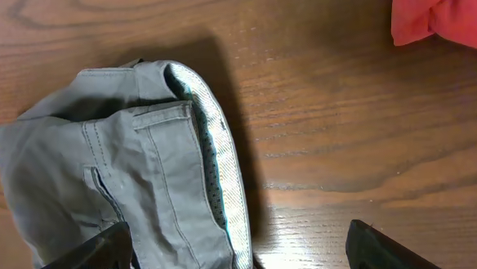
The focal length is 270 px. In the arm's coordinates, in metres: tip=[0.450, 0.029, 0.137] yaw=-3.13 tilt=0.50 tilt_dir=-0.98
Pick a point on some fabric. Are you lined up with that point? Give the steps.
Fabric: pixel (463, 20)
Where the gripper would land: (284, 183)
Offset right in the picture: about 0.120 m
Offset up in the picture: about 0.119 m
Picture right, in the arm's axes = (cos(yaw), sin(yaw)) = (cos(-3.13), sin(-3.13)) = (-1.000, -0.012)
Picture up, in the arm's axes = (-sin(yaw), cos(yaw)) = (0.012, -1.000)
Move = offset right * picture right + offset up * picture up = 0.120 * (-1.000, -0.012) + 0.119 * (0.012, -1.000) = (-0.119, -0.120) m
Target = tip + move = (0.450, 0.029) + (-0.119, -0.120) = (0.331, -0.091) m
Length of the move = sqrt((-0.119)^2 + (-0.120)^2) = 0.169 m
Lined up (within 0.02 m)? 0.169 >= 0.02, so no
